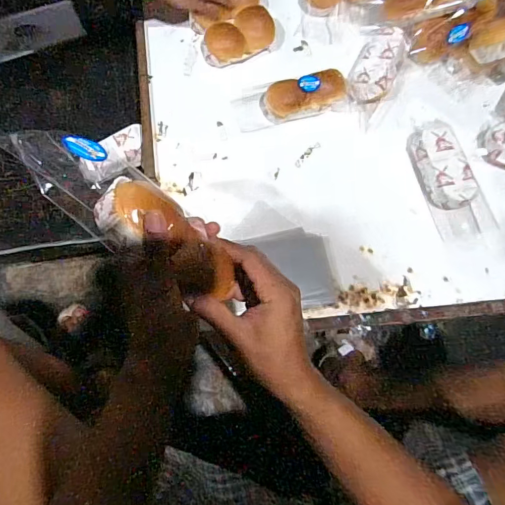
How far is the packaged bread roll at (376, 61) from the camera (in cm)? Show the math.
Opposite edges: (397, 27), (358, 105)
True span ≈ 15.8 cm
Span in the image = √((397 - 358)² + (105 - 27)²) = 87 px
Focal length ≈ 400 px
Depth = focal length · true span / span in the image = 400 · 15.8 / 87 = 72.6 cm
